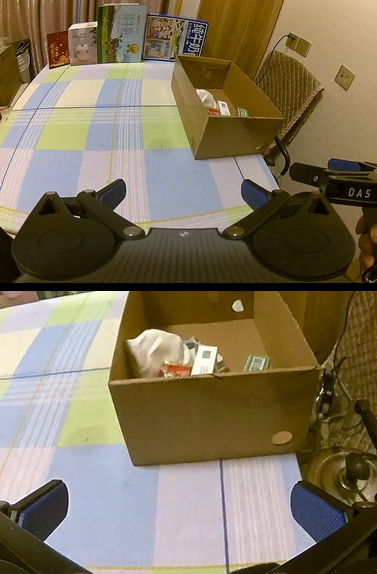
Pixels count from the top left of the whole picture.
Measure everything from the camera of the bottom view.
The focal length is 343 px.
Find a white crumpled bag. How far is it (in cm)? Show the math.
Position in the image: (154, 353)
Opposite edges: (136, 361), (181, 338)
Apparent span = sqrt((181 - 136)**2 + (361 - 338)**2) = 51 px
Actual span ~ 6.8 cm
Depth = focal length * actual span / apparent span = 343 * 6.8 / 51 = 45.7 cm
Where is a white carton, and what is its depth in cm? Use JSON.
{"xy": [206, 360], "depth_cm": 44.4}
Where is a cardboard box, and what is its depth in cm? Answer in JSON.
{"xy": [217, 415], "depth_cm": 35.8}
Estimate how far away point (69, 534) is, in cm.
34.8
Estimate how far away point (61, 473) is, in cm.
41.5
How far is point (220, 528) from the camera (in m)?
0.34
